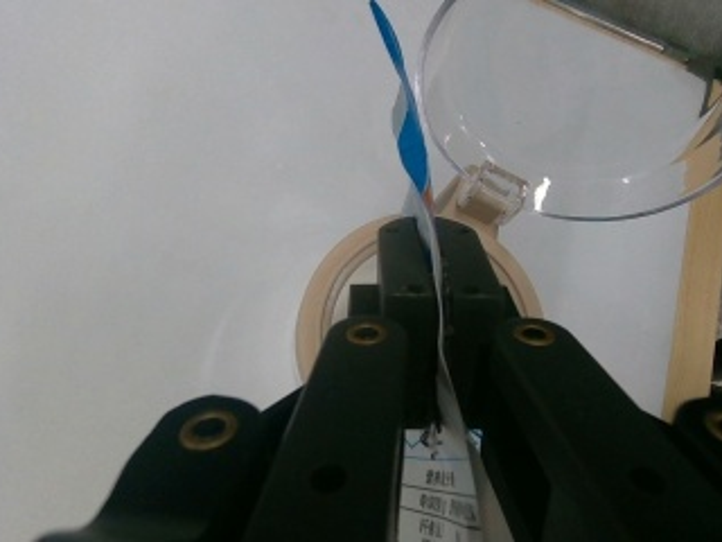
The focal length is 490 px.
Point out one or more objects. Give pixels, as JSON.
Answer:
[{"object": "blue-and-white strip", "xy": [402, 125]}, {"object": "clear plastic dome-shaped lid", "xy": [599, 102]}]

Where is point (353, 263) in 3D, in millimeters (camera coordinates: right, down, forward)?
(-2, -2, 151)

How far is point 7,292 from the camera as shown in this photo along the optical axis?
0.22m

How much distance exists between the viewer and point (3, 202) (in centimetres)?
23.0

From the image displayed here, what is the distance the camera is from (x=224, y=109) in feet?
0.84

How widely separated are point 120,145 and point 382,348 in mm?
219

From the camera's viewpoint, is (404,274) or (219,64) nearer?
(404,274)

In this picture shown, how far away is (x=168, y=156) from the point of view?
247 mm

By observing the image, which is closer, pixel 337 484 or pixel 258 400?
pixel 337 484

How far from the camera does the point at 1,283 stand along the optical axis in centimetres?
22.3

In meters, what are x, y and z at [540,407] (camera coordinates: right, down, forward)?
(0.023, 0.018, 0.062)

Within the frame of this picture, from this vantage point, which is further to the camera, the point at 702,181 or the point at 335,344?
the point at 702,181

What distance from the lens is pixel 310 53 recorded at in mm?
271

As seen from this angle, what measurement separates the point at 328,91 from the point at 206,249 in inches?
4.24

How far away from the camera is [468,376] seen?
0.288 feet

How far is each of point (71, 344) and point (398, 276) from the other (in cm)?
18.7

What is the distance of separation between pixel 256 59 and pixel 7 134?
12.3cm

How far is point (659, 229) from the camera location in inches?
11.21
